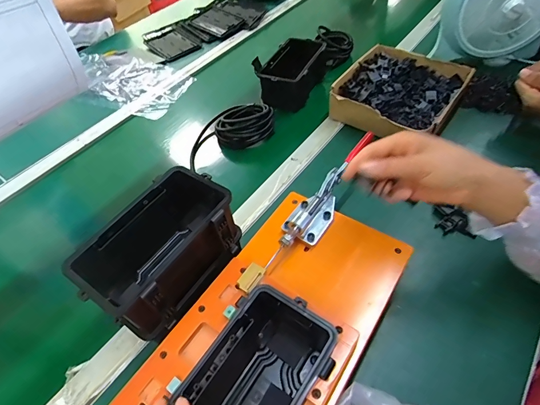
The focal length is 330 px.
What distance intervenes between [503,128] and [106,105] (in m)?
0.885

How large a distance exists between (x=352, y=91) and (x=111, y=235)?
498mm

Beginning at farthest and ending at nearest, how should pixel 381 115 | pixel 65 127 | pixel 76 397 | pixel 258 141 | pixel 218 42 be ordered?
pixel 218 42 → pixel 65 127 → pixel 258 141 → pixel 381 115 → pixel 76 397

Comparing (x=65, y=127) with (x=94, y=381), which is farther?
(x=65, y=127)

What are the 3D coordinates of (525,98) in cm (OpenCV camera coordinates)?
(44.5, -18.1, 58.2)

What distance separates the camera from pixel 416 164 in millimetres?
342

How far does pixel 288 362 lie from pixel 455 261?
0.912ft

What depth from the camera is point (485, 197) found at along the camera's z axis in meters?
0.344

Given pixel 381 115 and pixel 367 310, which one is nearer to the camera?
pixel 367 310

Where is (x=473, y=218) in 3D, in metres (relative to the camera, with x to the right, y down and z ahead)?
(0.244, 0.019, 0.399)

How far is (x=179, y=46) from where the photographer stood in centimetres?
96.7

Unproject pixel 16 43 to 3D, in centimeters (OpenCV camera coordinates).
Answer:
(-17.4, -11.0, 23.0)

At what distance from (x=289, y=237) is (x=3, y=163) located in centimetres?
70.1

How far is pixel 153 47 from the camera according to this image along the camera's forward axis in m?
0.960

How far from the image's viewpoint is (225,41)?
96.6 centimetres

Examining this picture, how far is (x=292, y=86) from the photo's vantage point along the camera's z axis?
682mm

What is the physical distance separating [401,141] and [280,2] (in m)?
0.984

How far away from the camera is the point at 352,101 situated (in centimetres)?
61.5

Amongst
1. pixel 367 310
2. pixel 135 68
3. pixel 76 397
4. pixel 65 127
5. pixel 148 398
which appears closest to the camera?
pixel 148 398

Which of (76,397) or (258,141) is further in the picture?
(258,141)

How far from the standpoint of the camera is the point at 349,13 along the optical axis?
1616 mm

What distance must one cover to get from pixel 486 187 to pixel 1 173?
882 mm

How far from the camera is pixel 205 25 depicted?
3.282ft
